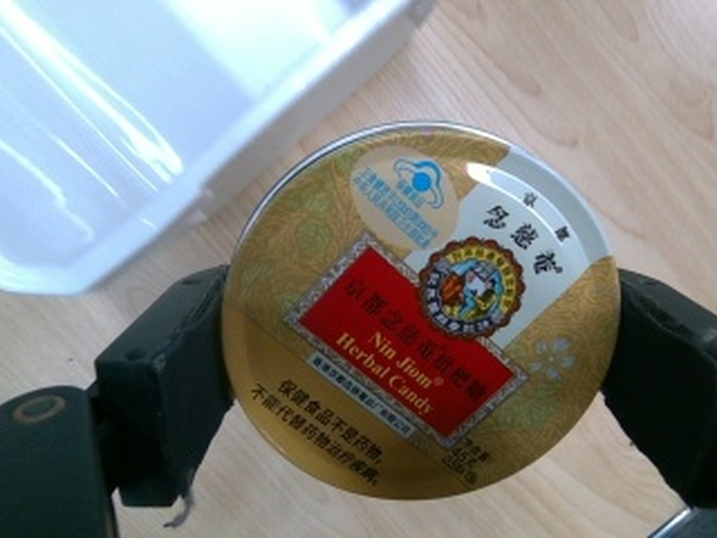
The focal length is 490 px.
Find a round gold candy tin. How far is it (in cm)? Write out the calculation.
Pixel: (422, 299)
Endpoints: (225, 311), (617, 311)
Size in the image = 617 - 225 = 392 px
True size: about 5.9 cm
Distance = focal length * true size / size in the image = 490 * 5.9 / 392 = 7.4 cm
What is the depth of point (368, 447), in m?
0.078
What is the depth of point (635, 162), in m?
0.259
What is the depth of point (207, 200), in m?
0.214
